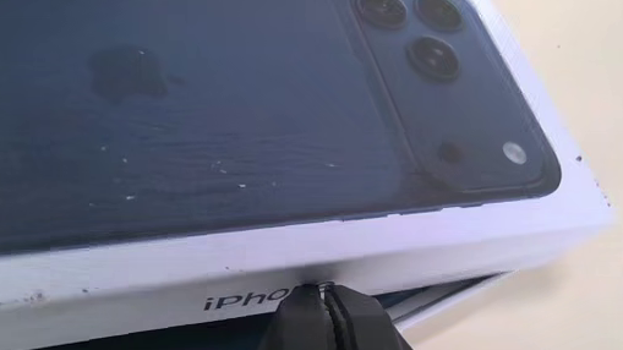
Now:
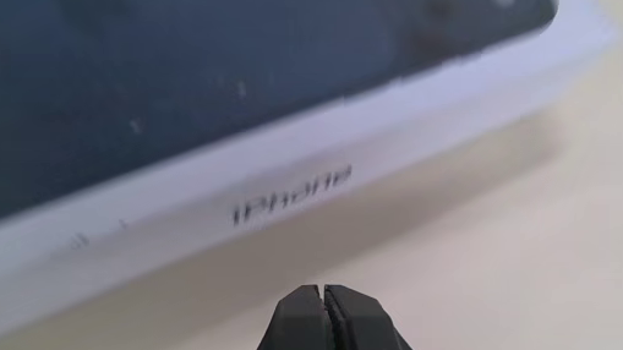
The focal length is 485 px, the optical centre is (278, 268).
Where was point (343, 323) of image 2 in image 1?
on the gripper
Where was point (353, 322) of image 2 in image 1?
on the gripper
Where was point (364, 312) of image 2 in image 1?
on the gripper
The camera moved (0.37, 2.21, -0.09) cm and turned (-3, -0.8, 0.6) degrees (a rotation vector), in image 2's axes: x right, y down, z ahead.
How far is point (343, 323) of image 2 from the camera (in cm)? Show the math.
Same point in image 1: it moves with the camera, so can't triangulate
Estimated depth: about 7.6 cm
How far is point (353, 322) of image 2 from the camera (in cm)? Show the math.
Same point in image 1: it moves with the camera, so can't triangulate
Estimated depth: about 7.5 cm
